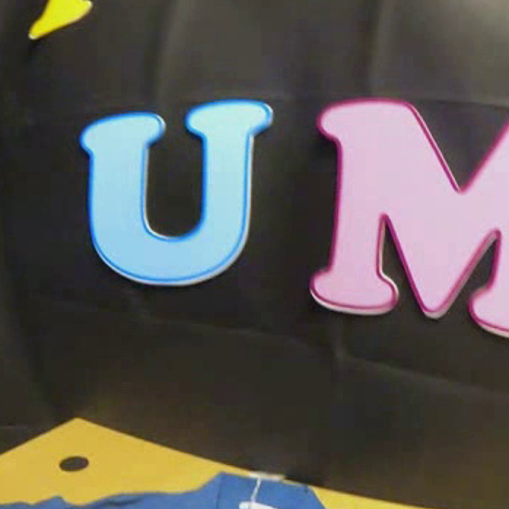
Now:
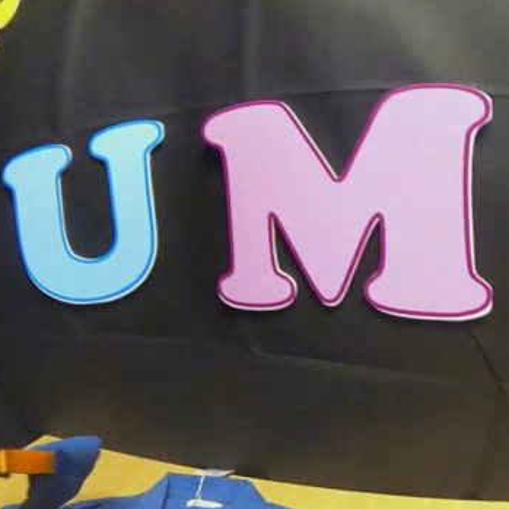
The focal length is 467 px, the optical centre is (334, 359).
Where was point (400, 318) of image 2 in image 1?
[500, 336]
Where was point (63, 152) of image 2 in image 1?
[155, 122]
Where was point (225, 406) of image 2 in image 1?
[294, 408]
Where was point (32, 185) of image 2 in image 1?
[114, 153]
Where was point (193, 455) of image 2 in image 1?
[240, 456]
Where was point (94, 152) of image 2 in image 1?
[191, 127]
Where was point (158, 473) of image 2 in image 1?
[207, 471]
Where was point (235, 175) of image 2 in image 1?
[350, 171]
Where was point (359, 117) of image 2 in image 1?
[489, 131]
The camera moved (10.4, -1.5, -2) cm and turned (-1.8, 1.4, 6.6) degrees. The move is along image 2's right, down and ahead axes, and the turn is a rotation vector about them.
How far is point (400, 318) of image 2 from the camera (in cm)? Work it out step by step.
Same point in image 1: (500, 336)
Lens distortion: too large to triangulate
Depth: about 58.6 cm
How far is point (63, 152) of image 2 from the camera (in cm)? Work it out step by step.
Same point in image 1: (155, 122)
Lens distortion: too large to triangulate
Depth: about 60.4 cm
